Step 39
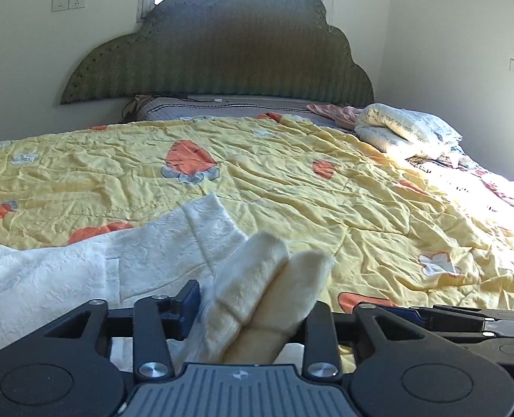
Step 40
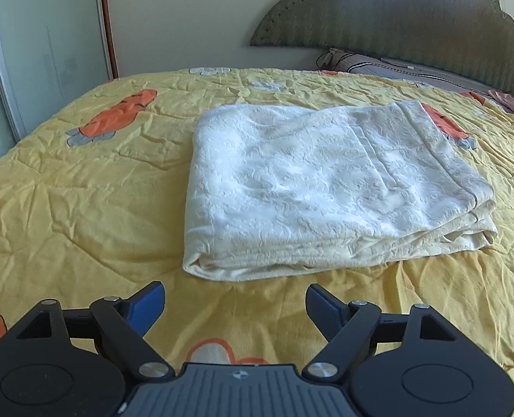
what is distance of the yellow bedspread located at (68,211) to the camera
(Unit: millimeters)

236

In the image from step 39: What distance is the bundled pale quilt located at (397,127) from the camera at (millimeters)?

908

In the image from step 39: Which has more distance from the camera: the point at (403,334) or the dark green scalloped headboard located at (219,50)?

dark green scalloped headboard located at (219,50)

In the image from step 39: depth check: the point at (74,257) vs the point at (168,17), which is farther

point at (168,17)

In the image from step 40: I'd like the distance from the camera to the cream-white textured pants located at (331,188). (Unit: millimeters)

234

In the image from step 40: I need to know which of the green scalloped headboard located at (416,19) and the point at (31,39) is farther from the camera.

green scalloped headboard located at (416,19)

